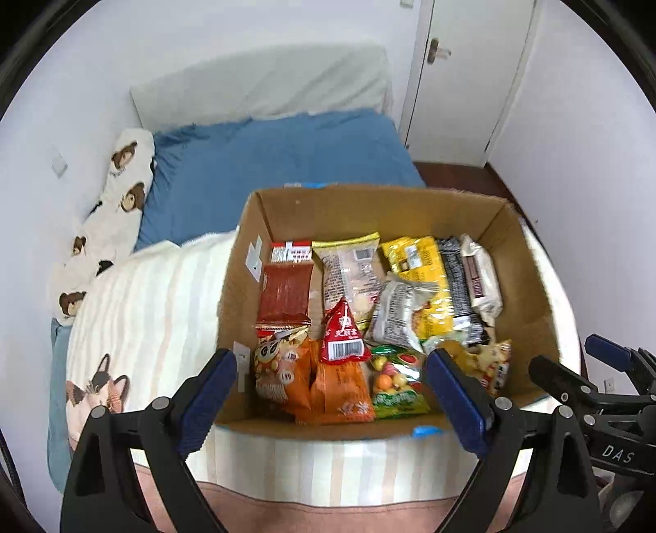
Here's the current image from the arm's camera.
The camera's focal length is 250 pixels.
depth from camera for the spot at pixel (538, 290)
Give it in cm.
Answer: 20.7 cm
For the spot at pixel (503, 296) and the spot at pixel (154, 102), which is farther from the camera?
Answer: the spot at pixel (154, 102)
The spot at pixel (172, 125) — depth? Give it in cm.
Answer: 112.8 cm
How far into the scene is the spot at pixel (319, 78), counting from the camera? Give it in cm.
Answer: 102.4 cm
